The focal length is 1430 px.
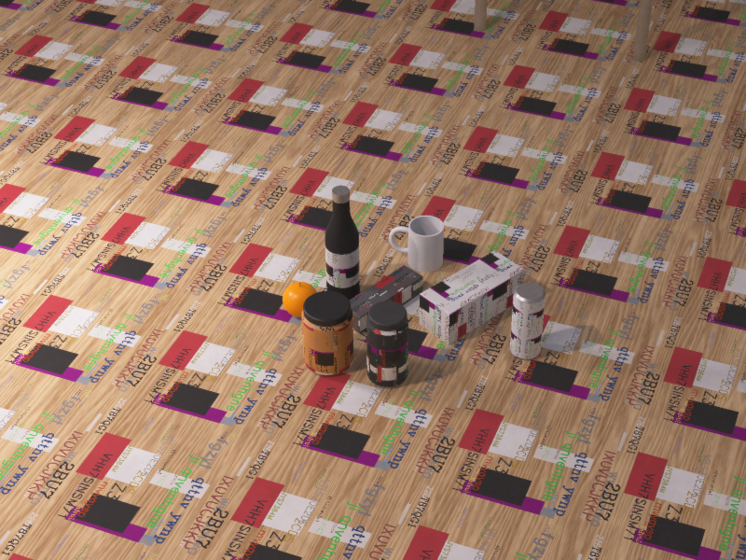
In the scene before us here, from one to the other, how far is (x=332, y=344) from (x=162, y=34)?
126.0cm

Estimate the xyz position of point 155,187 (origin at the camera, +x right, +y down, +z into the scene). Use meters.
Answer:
(-0.436, -0.186, 2.867)

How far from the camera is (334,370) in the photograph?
7.932ft

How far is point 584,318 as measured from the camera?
254.2 centimetres

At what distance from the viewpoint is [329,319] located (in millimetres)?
2354

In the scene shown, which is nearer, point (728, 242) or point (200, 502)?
point (200, 502)

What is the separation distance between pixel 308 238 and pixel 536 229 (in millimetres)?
439

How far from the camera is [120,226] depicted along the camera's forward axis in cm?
276.6

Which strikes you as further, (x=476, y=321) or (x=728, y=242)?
(x=728, y=242)

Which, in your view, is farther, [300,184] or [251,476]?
[300,184]

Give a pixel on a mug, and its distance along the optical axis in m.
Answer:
[422,243], 2.606 m

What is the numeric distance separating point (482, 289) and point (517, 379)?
0.580ft

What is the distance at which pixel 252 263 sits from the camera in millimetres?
2672

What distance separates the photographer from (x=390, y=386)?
7.891 feet

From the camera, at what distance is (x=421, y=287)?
8.498 ft

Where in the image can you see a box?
(386, 288)

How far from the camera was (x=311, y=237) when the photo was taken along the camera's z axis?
273.4 cm

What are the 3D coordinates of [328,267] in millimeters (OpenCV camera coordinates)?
(-79, -22, 2537)

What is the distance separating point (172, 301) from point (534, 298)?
664mm
